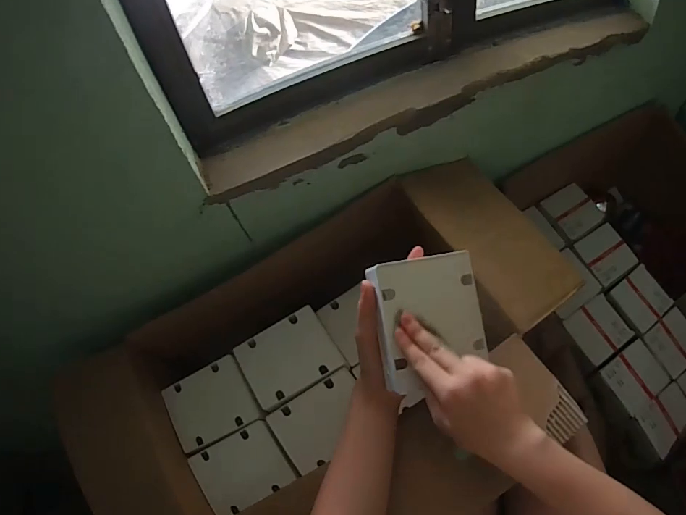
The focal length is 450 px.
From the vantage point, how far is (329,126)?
1.821 ft

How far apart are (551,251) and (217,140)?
48.2 cm

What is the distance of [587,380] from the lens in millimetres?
719

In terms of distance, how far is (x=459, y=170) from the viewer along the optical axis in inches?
25.14

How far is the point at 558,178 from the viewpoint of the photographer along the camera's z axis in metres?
0.89

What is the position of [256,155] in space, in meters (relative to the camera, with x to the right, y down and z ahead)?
(-0.110, -0.126, 0.546)

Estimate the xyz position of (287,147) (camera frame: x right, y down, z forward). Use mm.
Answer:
(-70, -136, 544)

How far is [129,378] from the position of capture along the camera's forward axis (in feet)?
1.81

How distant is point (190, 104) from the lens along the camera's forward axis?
0.51 m

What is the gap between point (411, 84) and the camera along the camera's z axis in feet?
1.92

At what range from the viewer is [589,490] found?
12.06 inches

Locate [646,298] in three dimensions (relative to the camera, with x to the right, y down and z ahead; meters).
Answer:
(0.618, 0.102, 0.763)

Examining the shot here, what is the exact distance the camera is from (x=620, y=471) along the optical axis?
2.154ft

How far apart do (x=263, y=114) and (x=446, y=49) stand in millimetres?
283
